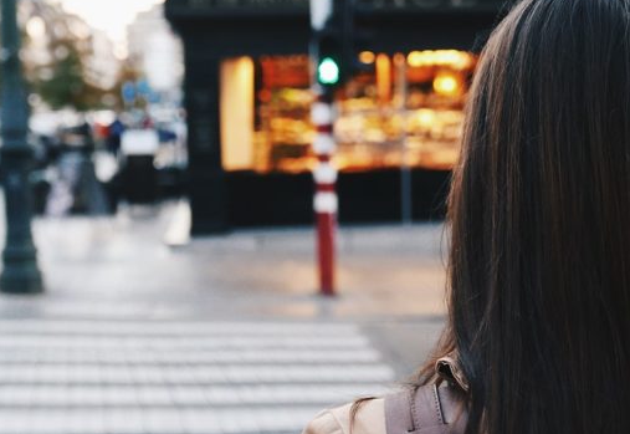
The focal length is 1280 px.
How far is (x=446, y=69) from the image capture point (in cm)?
2154

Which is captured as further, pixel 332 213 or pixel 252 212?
pixel 252 212

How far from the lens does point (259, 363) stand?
10.5 m

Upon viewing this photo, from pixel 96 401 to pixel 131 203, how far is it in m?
18.9

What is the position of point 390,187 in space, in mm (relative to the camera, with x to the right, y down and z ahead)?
(1288, -506, 21683)

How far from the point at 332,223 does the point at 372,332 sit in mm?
2678

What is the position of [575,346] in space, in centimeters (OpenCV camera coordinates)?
(29, 14, 141)

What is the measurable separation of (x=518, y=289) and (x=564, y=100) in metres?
0.22

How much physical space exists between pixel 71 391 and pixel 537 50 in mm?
8308

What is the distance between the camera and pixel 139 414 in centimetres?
864

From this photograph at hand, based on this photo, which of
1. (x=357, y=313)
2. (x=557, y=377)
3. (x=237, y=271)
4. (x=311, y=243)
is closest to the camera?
(x=557, y=377)

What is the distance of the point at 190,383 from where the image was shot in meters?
9.65

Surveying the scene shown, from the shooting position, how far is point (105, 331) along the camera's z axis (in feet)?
40.1

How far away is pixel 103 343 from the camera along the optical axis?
1151 centimetres

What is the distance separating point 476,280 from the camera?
1488mm

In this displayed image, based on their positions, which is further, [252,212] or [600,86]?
[252,212]

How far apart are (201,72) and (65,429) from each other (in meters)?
13.0

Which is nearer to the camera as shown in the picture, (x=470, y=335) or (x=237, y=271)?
(x=470, y=335)

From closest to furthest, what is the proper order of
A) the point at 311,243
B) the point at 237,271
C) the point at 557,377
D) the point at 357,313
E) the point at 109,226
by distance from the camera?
1. the point at 557,377
2. the point at 357,313
3. the point at 237,271
4. the point at 311,243
5. the point at 109,226

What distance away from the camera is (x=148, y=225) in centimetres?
2462

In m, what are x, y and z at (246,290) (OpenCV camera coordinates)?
(-0.81, 0.88, 15.26)

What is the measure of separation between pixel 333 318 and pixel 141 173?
589 inches

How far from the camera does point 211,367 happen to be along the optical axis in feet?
33.8
